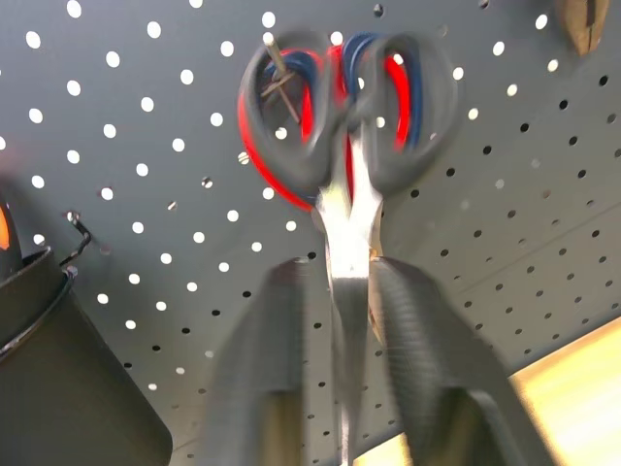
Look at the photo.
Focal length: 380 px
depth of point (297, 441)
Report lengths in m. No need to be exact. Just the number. 0.07
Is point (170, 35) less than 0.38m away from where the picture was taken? Yes.
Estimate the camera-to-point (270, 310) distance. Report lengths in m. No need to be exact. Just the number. 0.08
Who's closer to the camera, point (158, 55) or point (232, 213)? point (158, 55)
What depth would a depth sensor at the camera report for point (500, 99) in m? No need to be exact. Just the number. 0.20
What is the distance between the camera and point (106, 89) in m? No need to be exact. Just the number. 0.18
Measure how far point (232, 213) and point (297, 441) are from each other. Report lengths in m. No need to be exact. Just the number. 0.15
